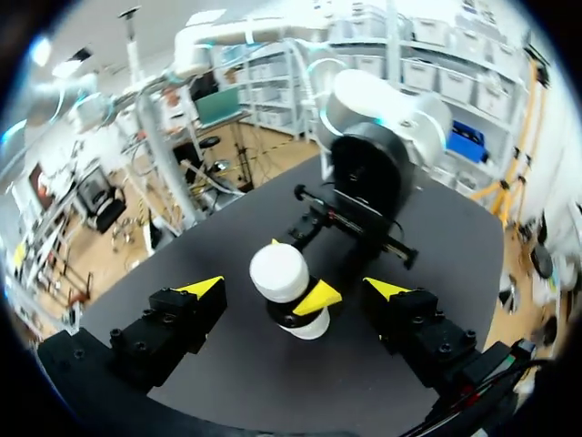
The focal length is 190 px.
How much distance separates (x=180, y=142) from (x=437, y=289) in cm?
153.2

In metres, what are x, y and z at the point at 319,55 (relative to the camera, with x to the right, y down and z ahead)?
(0.064, -0.419, 0.368)

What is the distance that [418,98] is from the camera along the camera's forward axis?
21.9 cm

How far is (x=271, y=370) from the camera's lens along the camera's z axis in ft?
0.706

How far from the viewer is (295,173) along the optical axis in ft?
1.919

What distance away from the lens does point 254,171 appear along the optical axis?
79.49 inches

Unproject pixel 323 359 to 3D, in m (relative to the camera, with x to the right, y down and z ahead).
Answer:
(0.041, 0.211, 0.222)

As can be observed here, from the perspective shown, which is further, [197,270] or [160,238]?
[160,238]

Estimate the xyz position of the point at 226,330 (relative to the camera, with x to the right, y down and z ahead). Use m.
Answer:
(-0.115, 0.194, 0.266)

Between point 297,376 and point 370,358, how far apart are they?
0.362 ft

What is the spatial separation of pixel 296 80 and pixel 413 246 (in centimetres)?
254.1

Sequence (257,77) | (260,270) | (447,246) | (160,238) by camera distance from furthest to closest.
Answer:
(257,77) → (160,238) → (447,246) → (260,270)

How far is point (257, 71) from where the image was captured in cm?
235.1

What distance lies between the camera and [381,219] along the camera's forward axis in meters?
0.162

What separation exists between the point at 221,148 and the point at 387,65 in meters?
2.482

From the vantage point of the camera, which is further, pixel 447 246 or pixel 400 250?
pixel 447 246

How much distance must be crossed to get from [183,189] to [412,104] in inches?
53.40

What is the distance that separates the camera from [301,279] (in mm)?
127

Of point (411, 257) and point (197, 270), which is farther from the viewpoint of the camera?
point (197, 270)

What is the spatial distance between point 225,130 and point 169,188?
8.105 ft

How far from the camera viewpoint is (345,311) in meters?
0.275

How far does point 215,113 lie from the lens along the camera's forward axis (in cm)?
126.0

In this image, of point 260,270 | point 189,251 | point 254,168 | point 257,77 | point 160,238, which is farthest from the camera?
point 257,77
